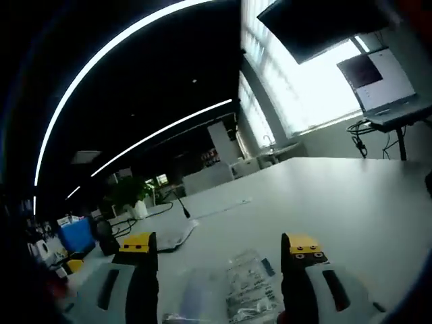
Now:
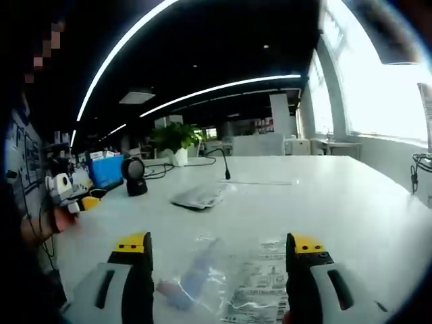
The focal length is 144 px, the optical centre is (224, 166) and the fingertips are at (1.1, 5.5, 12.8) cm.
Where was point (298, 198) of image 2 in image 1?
[258, 210]
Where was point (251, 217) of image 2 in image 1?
[219, 241]
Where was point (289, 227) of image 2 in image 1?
[257, 236]
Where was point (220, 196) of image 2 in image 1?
[186, 233]
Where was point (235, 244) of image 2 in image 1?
[212, 267]
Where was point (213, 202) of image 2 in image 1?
[181, 239]
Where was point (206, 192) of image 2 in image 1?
[173, 233]
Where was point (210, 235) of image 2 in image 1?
[188, 267]
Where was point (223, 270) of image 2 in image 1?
[209, 290]
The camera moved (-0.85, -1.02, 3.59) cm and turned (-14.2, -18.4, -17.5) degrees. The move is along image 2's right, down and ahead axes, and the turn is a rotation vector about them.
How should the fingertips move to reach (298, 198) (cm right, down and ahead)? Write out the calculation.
Match in image 1: (258, 210)
Lens distortion: too large to triangulate
Depth ≈ 32.1 cm
Right of the camera ≈ 18.6 cm
Down from the camera ≈ 8.1 cm
Offset = (right, down, depth) − fingertips = (18.6, 8.1, 32.1) − (1.1, 5.5, 12.8) = (17.5, 2.6, 19.3) cm
Between the fingers? no
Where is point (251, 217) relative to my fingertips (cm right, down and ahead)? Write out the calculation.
Match in image 1: (219, 241)
Lens distortion: too large to triangulate
Depth ≈ 27.6 cm
Right of the camera ≈ 5.4 cm
Down from the camera ≈ 10.4 cm
Offset = (right, down, depth) − fingertips = (5.4, 10.4, 27.6) − (1.1, 5.5, 12.8) = (4.3, 4.9, 14.8) cm
Between the fingers? no
